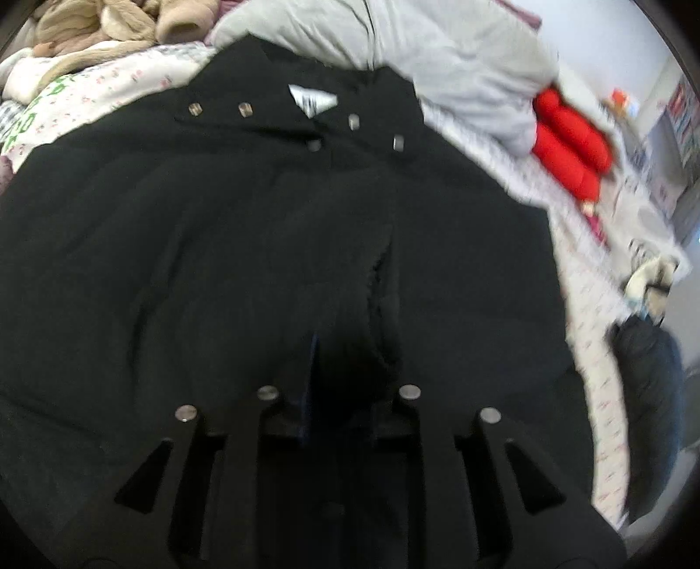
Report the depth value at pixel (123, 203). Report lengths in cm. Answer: ~14.1 cm
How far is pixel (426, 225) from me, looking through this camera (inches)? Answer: ~8.5 in
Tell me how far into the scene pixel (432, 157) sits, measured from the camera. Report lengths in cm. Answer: ~24.9 cm
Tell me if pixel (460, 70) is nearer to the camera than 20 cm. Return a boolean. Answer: False
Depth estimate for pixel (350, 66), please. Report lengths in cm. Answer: ~36.1 cm
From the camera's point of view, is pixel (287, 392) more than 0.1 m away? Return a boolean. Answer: False
